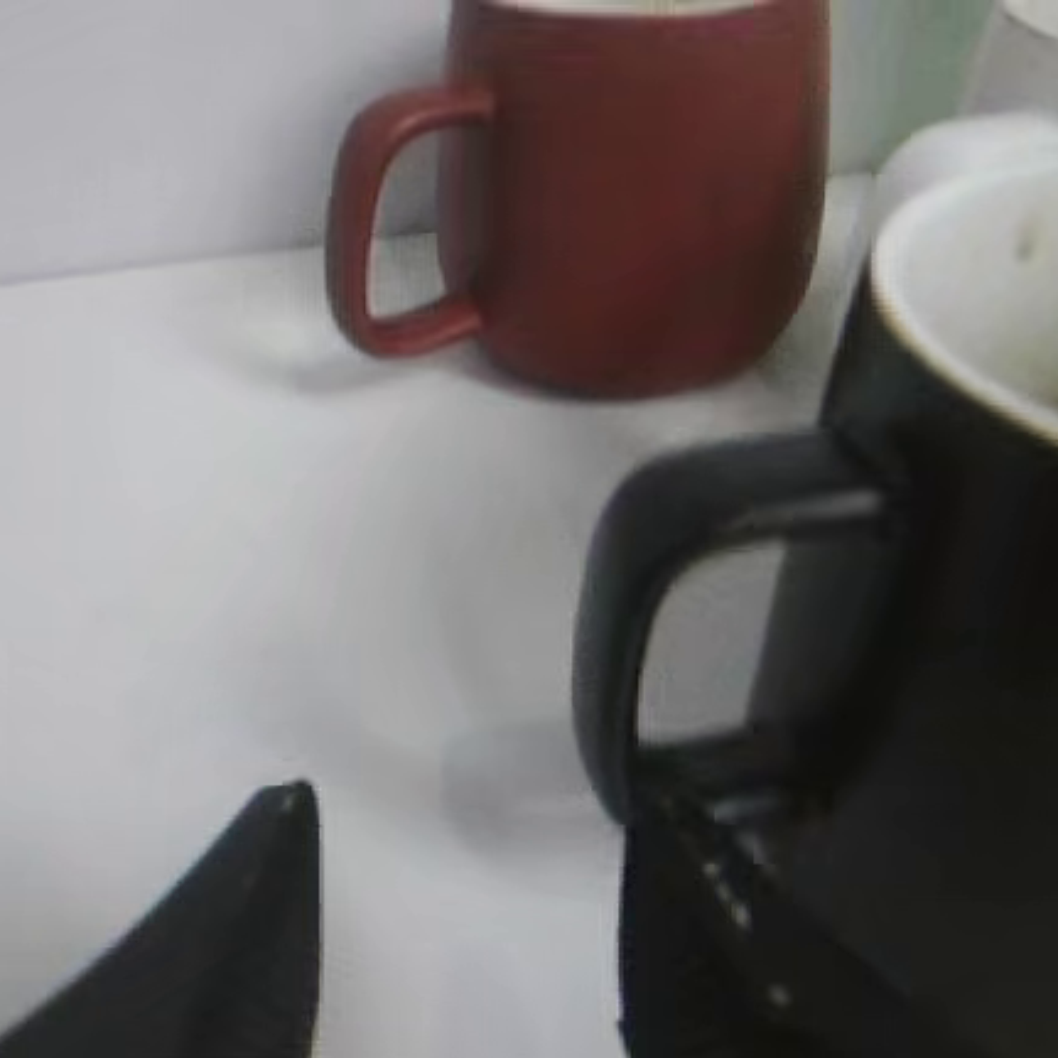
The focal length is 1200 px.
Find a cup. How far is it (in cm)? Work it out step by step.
Position in the image: (632, 182)
Edges: (332, 198), (821, 198)
Size in the image = 821 − 332 = 489 px
Actual size ≈ 10.7 cm
Distance from the camera = focal length × actual size / size in the image = 1200 × 10.7 / 489 = 26.3 cm
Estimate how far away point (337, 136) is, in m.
0.336
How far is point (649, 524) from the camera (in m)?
0.136
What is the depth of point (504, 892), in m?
0.167
